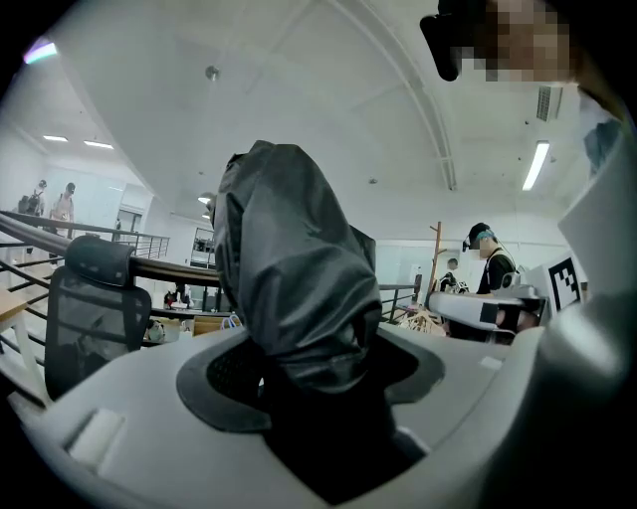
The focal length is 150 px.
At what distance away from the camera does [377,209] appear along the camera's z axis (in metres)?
4.223

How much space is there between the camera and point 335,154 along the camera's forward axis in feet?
10.023

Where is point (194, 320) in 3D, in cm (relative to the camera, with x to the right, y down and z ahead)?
(-41.3, 24.5, 41.5)

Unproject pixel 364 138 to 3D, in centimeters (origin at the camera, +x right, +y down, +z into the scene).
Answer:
(99.1, -215.7, 241.8)

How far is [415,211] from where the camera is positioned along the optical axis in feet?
11.242

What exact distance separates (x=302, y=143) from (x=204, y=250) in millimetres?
6115

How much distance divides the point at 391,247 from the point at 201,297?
9150mm

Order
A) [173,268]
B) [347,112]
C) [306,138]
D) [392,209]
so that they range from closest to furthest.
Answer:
1. [173,268]
2. [347,112]
3. [306,138]
4. [392,209]

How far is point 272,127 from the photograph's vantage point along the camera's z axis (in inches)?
97.25

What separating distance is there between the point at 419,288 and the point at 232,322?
381.2 cm

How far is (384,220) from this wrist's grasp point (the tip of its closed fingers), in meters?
4.548

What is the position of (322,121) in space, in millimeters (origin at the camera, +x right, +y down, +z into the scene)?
(176, -2333, 2224)

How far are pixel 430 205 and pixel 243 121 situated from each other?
4.645m

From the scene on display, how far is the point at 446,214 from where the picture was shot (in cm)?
285.3

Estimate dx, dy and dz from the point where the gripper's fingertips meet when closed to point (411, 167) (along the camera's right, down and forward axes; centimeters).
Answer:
(221.0, -193.1, 267.6)

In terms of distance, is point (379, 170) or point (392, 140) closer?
point (392, 140)

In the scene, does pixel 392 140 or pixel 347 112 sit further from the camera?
pixel 392 140

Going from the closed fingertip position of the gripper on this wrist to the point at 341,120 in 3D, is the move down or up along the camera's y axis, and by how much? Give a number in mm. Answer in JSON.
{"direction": "up", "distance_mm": 2336}

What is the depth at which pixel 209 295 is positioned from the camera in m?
6.871

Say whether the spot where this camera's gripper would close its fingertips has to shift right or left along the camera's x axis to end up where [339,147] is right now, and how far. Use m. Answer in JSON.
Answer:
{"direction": "right", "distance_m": 0.559}

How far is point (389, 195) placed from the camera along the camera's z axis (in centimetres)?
396.4

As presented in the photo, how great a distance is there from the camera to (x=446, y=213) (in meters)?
2.855

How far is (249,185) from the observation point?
9.6 centimetres

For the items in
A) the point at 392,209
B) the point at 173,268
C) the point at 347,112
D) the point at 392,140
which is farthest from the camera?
the point at 392,209

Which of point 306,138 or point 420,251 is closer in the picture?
point 306,138

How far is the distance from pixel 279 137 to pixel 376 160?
2.199m

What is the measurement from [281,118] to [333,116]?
38.66 inches
